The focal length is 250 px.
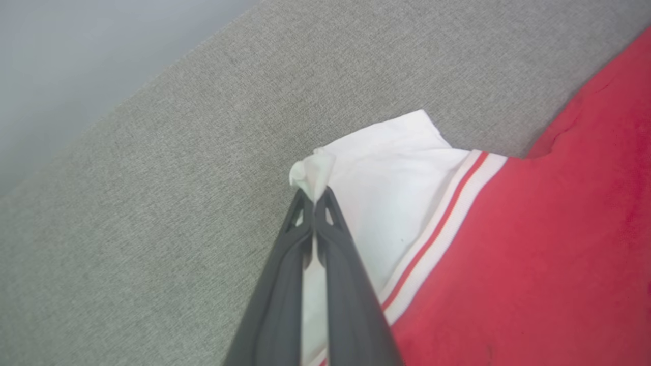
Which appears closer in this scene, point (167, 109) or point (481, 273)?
point (481, 273)

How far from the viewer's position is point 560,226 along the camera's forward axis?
0.147m

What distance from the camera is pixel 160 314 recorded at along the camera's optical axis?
5.55 inches

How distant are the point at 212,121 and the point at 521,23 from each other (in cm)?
23.7

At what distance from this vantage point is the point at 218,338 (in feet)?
0.453

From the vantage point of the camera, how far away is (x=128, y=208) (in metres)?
0.156

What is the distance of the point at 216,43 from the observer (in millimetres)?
184

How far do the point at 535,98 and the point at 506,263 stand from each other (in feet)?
0.372

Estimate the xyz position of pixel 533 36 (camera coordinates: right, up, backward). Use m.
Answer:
(0.153, 0.102, -0.175)

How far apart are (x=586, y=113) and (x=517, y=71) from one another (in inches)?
2.04

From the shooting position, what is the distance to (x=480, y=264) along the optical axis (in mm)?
144

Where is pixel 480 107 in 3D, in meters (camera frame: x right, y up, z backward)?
(0.103, 0.045, -0.164)

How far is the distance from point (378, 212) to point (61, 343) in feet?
0.695

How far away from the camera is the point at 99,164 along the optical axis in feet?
0.542

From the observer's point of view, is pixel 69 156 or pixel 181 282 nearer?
pixel 181 282

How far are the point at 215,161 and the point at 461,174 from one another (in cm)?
15.6

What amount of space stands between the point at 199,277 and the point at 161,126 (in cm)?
10.6

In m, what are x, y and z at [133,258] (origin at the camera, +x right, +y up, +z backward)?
(-0.119, -0.052, -0.149)

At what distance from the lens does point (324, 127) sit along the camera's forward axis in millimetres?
163

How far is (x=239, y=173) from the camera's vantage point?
6.22 inches

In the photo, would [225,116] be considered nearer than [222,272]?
No
